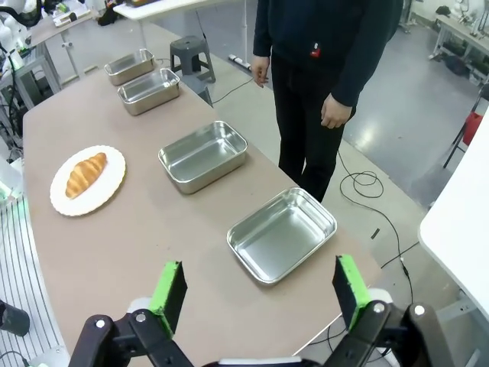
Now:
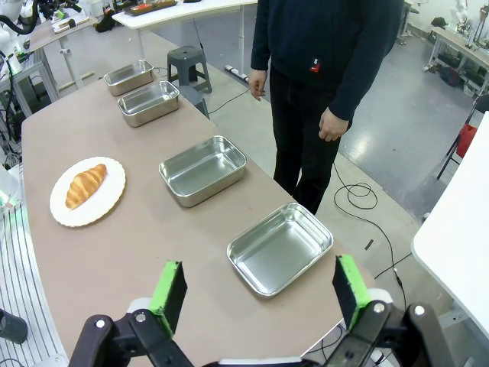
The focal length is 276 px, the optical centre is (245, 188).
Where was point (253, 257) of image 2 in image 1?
[254, 243]
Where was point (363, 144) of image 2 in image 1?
[369, 132]
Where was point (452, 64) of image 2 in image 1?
[458, 53]
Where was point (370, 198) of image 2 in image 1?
[377, 186]
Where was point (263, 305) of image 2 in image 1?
[264, 293]
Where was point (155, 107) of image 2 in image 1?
[155, 94]
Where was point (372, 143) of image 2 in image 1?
[378, 131]
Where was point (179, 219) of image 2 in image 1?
[180, 206]
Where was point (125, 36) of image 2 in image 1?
[127, 28]
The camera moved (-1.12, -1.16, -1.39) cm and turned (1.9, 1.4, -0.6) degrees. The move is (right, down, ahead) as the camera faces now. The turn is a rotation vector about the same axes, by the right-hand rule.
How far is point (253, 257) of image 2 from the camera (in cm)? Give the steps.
In image 1: (254, 243)
Lens distortion: small
Corrected for the turn = (254, 243) rotated by (-1.9, -1.4, 0.6) degrees = (247, 253)
Disparity in x = 247 - 253 = -6 px, too small to triangulate
Depth by eye ~ 54.0 cm
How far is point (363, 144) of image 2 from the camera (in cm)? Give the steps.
In image 1: (369, 132)
Lens distortion: too large to triangulate
Depth by eye ~ 204.8 cm
